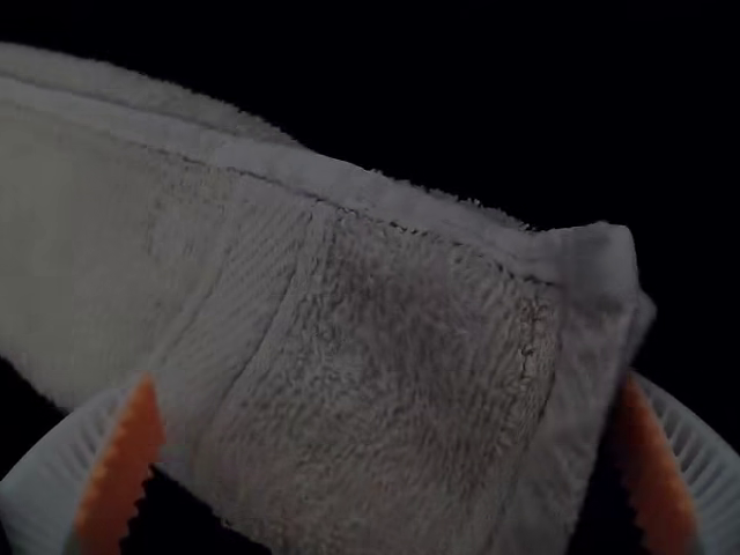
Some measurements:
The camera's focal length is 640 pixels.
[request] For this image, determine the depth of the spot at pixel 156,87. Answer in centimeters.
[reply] 18.3
